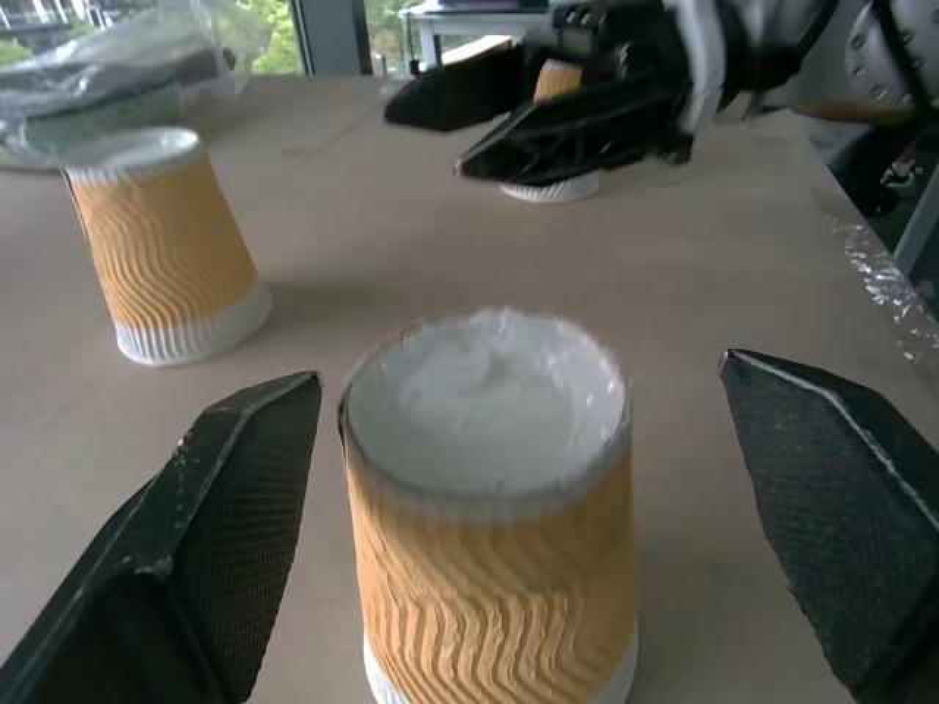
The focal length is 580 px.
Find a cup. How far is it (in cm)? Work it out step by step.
Location: (187, 297)
Edge pixels: (96, 265), (233, 222)
Apparent span = sqrt((233 - 96)**2 + (265 - 222)**2) = 144 px
Actual span ~ 6.0 cm
Depth = focal length * actual span / apparent span = 580 * 6.0 / 144 = 24.2 cm
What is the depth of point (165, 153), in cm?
23.6
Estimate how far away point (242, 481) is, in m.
0.07
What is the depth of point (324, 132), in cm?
52.2
